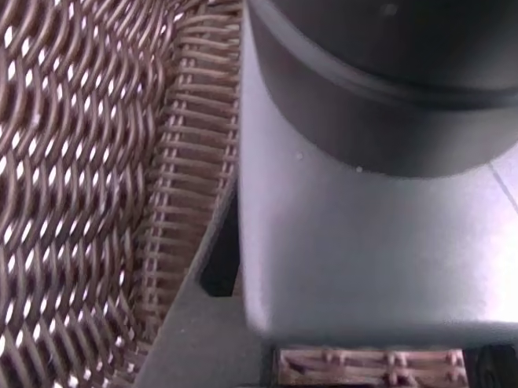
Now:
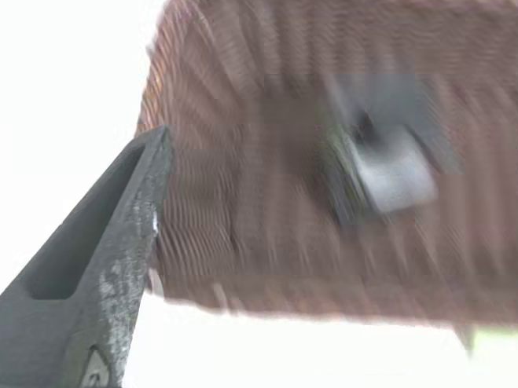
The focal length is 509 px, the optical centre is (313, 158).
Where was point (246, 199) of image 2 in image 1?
[189, 258]
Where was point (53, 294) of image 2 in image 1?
on the gripper
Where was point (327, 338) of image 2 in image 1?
out of view
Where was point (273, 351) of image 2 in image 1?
out of view
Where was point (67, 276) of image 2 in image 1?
on the gripper
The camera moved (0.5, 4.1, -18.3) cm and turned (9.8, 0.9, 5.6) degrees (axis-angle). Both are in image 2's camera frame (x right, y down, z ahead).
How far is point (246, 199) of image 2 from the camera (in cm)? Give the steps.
Match in image 1: (189, 258)
Lens distortion: small
Corrected for the turn = (189, 258) rotated by (-9.8, -0.9, -5.6) degrees = (189, 366)
Disparity in y = 366 − 199 = 167 px
Pixels from centre = 366 − 158 = 208 px
Depth = (focal length × move down − pixels from centre × move ahead) ÷ disparity = (509 × 4.1 − 208 × (-18.3)) ÷ 167 = (2086.9 − (-3806.4)) ÷ 167 = 5893.3 ÷ 167 = 35.3 cm
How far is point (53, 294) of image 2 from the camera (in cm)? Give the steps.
Match in image 1: it moves with the camera, so can't triangulate
Depth ≈ 10.8 cm
